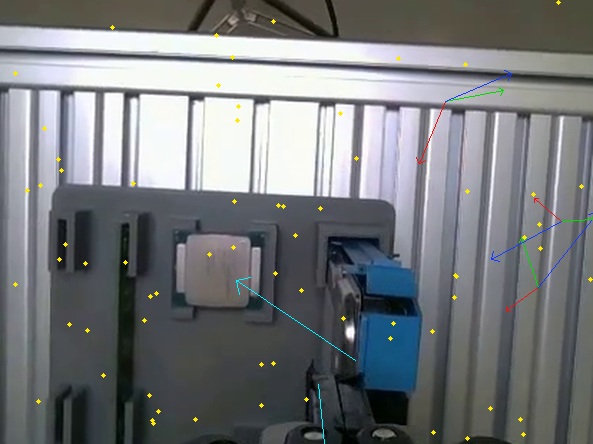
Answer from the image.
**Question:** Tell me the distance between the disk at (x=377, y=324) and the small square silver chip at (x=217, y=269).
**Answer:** Around 15.5 cm.

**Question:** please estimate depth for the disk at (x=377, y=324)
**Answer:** Approximately 18.8 cm.

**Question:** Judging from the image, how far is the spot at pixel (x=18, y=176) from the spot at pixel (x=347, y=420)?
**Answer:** My estimate is 28.6 cm.

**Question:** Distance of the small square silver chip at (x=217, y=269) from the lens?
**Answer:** The small square silver chip at (x=217, y=269) sits about 32.4 cm away.

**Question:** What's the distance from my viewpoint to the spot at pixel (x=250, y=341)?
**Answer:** It's roughly 34.0 cm from the lens.

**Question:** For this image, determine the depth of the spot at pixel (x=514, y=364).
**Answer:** Roughly 35.1 cm.

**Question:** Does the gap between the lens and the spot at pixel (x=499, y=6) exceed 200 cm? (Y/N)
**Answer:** N.

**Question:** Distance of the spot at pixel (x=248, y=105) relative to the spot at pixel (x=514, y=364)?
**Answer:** 23.1 cm or so.

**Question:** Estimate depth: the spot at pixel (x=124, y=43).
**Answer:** Approximately 33.7 cm.

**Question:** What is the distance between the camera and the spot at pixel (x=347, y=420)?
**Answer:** Its depth is about 13.5 cm.

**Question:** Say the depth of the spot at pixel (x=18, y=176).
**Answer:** 34.2 cm from the camera.

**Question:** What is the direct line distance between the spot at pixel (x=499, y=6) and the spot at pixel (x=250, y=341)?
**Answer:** ~102.7 cm

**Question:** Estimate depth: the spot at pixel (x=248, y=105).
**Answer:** Roughly 34.0 cm from the viewpoint.

